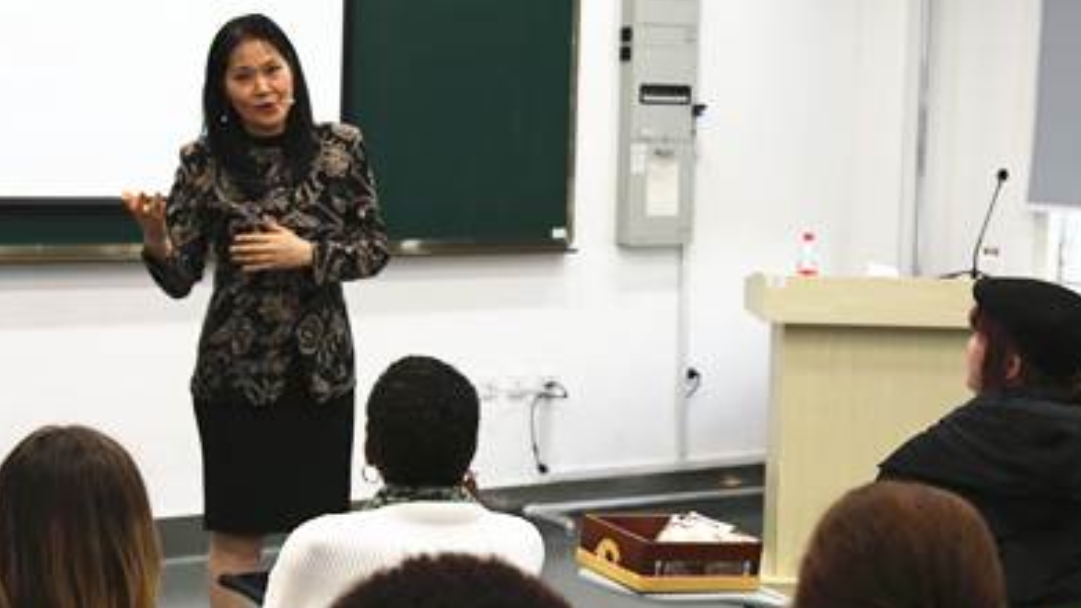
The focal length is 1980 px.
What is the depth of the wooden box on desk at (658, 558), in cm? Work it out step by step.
Edges: (576, 552), (762, 552)
Physical size ≈ 34.3 cm
Size in the image = 762 − 576 = 186 px
Distance = focal length × physical size ÷ size in the image = 1980 × 34.3 ÷ 186 = 365.1 cm
